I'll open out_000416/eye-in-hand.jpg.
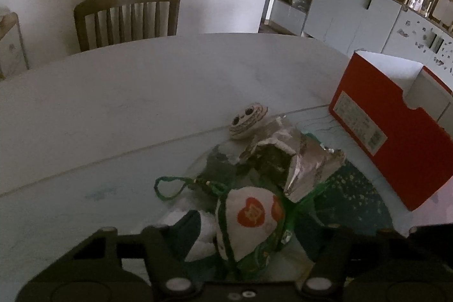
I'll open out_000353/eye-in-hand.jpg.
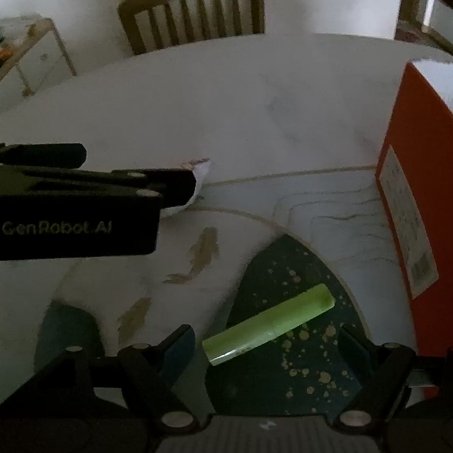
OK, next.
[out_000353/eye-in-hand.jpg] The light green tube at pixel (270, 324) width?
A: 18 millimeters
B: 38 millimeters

A

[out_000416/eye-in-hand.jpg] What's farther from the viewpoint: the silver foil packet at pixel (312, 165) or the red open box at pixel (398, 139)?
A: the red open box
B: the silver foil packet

A

